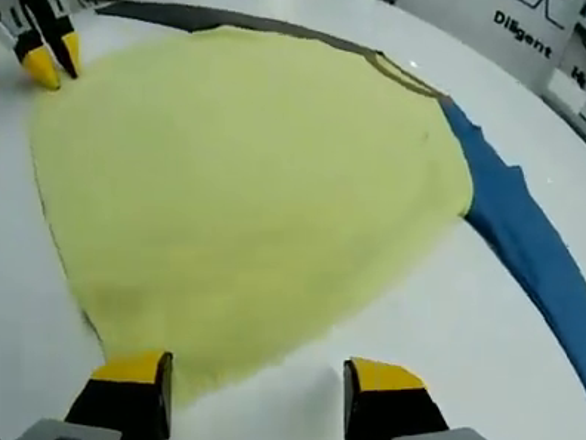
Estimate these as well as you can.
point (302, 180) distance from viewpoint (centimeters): 19.9
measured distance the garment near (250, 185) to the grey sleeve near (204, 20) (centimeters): 34.3
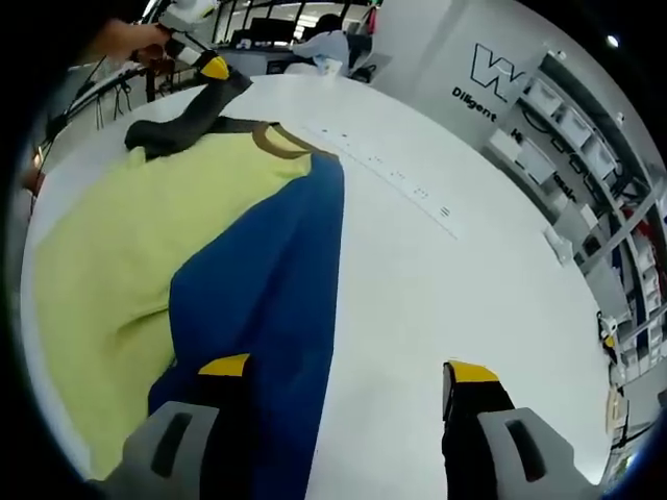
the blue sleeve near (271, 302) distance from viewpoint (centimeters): 13.7
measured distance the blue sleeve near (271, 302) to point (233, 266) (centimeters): 3.4
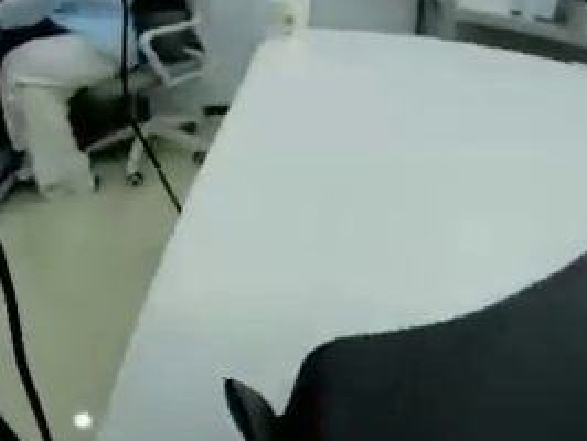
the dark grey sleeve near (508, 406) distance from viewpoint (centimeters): 20.2
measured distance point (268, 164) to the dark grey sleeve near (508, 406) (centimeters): 27.6
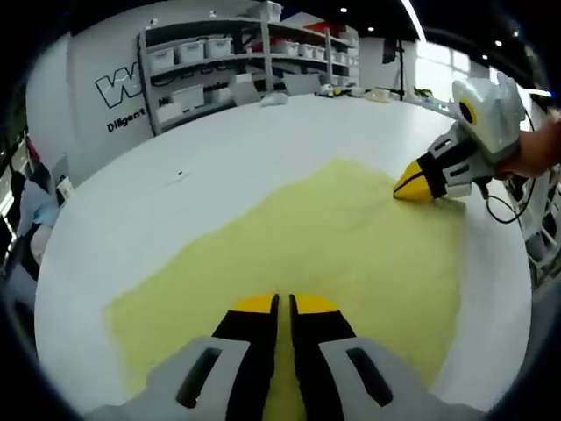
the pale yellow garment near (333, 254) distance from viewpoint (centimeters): 14.8
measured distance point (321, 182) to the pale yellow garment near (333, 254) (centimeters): 10.8
